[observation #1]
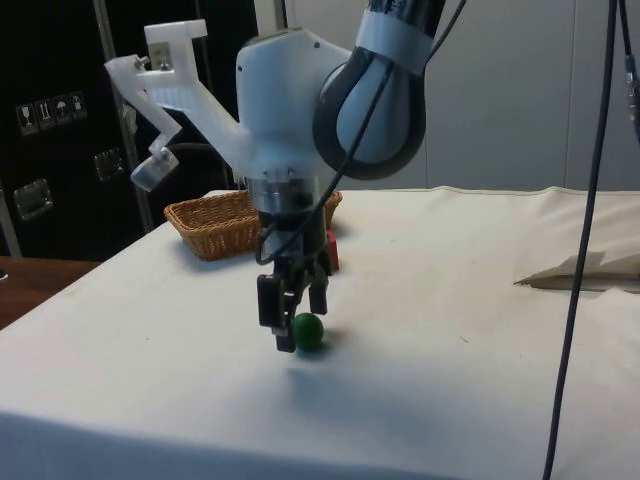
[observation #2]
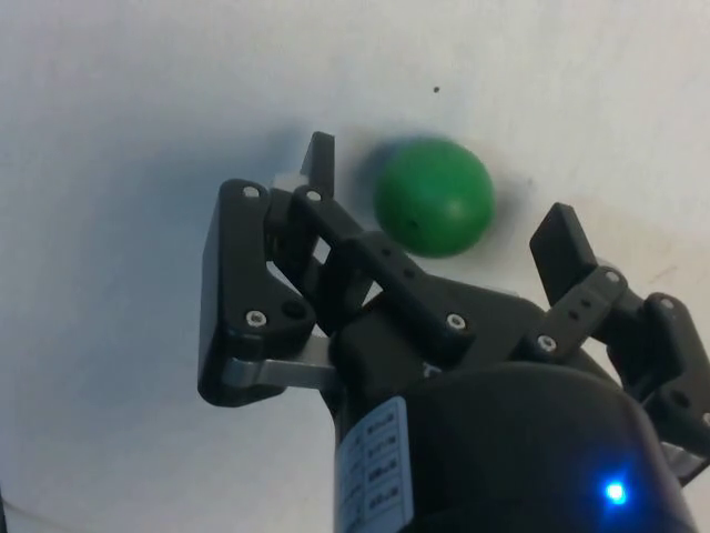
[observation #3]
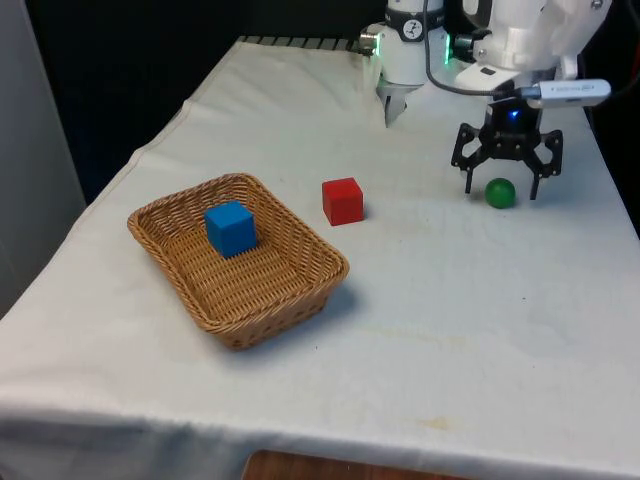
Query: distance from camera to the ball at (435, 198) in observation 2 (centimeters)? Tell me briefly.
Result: Close to 23.3 centimeters.
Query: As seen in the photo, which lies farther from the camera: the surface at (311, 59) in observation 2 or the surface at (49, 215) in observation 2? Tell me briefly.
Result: It would be the surface at (49, 215) in observation 2.
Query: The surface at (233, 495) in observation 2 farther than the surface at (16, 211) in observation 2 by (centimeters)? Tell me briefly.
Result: 13.3 centimeters, approximately.
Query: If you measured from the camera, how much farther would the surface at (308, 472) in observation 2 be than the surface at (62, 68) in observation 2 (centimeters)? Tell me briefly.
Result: 15.7 centimeters, approximately.
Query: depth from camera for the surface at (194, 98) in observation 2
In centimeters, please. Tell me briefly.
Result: Close to 24.8 centimeters.
